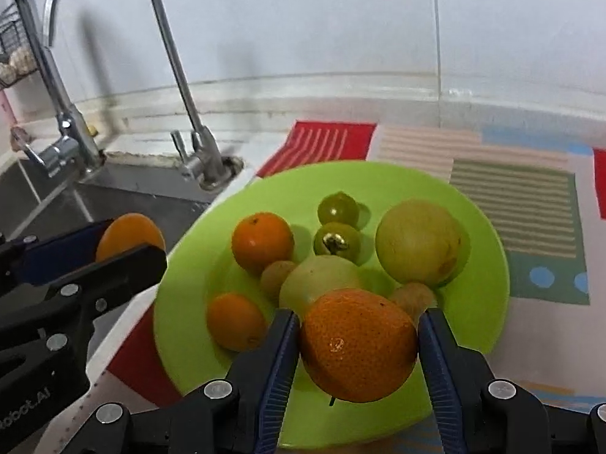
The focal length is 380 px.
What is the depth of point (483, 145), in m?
0.315
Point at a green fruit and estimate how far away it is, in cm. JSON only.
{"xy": [419, 238], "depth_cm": 19.5}
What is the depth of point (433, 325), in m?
0.104
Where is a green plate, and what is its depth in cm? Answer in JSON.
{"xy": [201, 269], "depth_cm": 23.7}
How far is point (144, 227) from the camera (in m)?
0.145
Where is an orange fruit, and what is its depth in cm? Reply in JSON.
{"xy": [358, 341], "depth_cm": 10.5}
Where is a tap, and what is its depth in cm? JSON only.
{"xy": [205, 164], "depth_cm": 34.9}
